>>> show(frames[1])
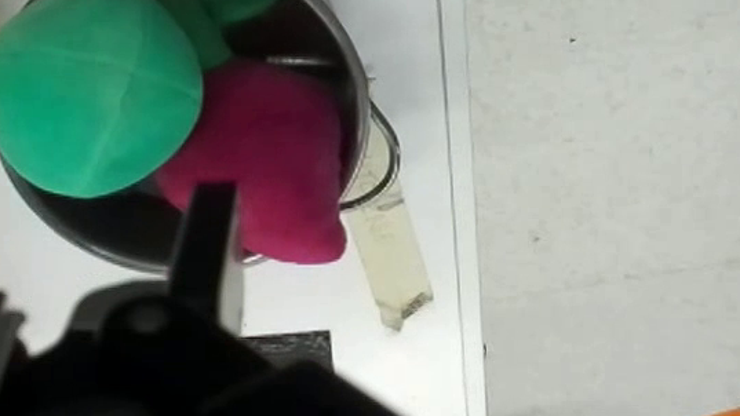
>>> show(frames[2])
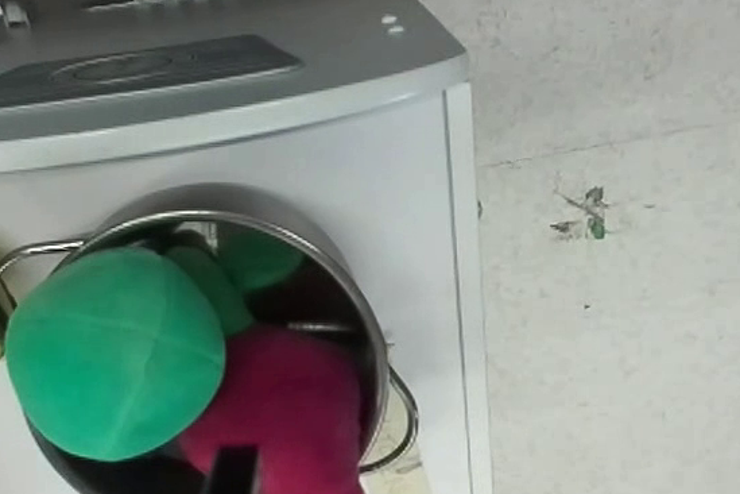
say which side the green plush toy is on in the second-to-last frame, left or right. Left
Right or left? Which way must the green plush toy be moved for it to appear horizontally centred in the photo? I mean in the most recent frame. Right
